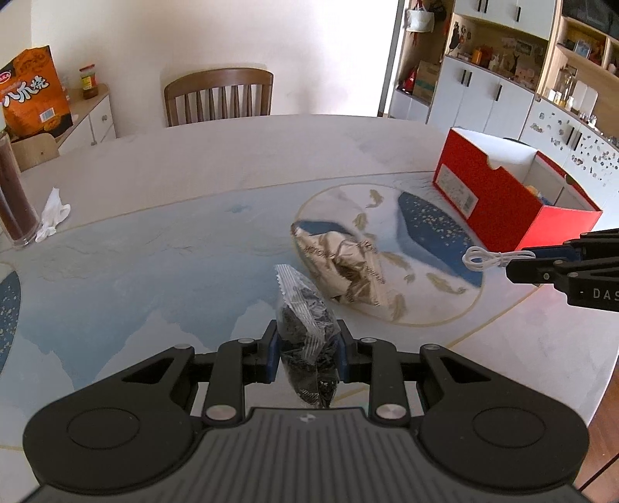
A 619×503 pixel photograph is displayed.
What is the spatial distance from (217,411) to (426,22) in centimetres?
341.7

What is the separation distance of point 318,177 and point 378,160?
14.5 cm

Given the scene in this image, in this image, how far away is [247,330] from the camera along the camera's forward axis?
24.1 centimetres

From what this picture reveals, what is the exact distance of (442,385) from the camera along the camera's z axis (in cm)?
6.7

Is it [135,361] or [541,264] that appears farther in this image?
[135,361]

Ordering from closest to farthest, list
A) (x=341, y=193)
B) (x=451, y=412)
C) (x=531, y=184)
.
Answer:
(x=451, y=412), (x=341, y=193), (x=531, y=184)

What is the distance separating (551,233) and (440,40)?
9.666 ft

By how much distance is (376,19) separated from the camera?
0.984 metres

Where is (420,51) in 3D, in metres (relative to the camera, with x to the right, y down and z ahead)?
(1.208, -2.190, 2.324)

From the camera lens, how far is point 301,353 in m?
0.131

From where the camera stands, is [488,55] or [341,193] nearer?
[341,193]

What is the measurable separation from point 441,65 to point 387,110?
964mm

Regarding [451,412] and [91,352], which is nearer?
[451,412]

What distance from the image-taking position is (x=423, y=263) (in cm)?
32.1

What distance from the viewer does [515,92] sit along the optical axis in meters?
1.476

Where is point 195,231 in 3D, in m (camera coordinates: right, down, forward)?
(-0.129, -0.031, 0.321)

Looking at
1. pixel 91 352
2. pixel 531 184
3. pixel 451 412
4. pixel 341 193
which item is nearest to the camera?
pixel 451 412

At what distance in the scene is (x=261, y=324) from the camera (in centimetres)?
24.6

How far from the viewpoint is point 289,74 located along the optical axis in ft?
3.624

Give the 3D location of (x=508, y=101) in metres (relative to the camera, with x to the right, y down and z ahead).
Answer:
(1.537, -1.187, 1.562)

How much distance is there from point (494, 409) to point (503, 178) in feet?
1.190

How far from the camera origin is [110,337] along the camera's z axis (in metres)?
0.213

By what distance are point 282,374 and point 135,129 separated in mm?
1250
